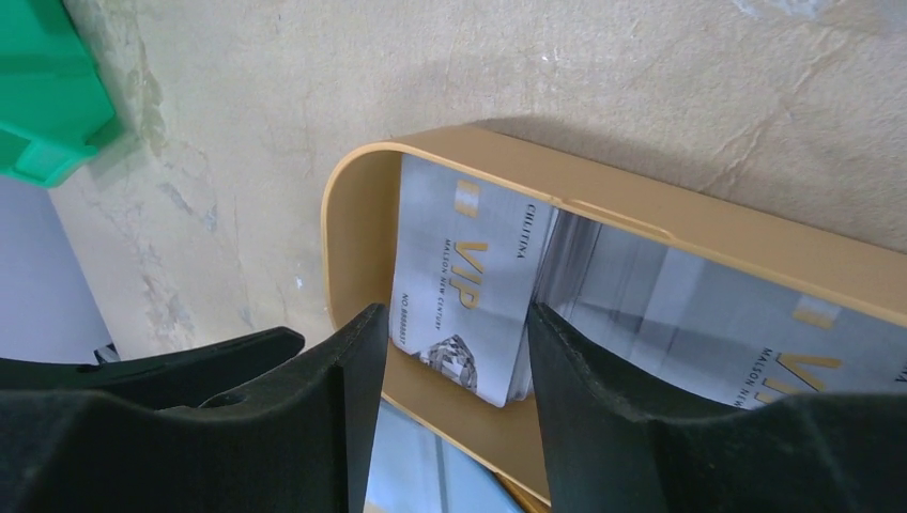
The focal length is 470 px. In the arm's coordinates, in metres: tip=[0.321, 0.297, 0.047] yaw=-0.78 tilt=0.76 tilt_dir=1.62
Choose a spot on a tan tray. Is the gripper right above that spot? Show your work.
Tan tray: pixel (851, 273)
Where the gripper would land: (476, 298)
Error right in the image ≈ 0.092 m
Error up in the image ≈ 0.035 m
Image right, in the arm's axes = (cos(yaw), sin(yaw)) = (cos(-0.78), sin(-0.78)) = (0.711, -0.703)
Image up, in the arm's axes = (-sin(yaw), cos(yaw)) = (0.703, 0.711)
Move = error right * image right + error up * image up = 0.092 * (0.711, -0.703) + 0.035 * (0.703, 0.711) = (0.090, -0.040) m
Goal = tip + move = (0.321, 0.297) + (0.090, -0.040) = (0.411, 0.257) m
Distance to move = sqrt(0.090^2 + (-0.040)^2) = 0.098 m
Lined up (within 0.02 m)? 0.098 >= 0.02, so no
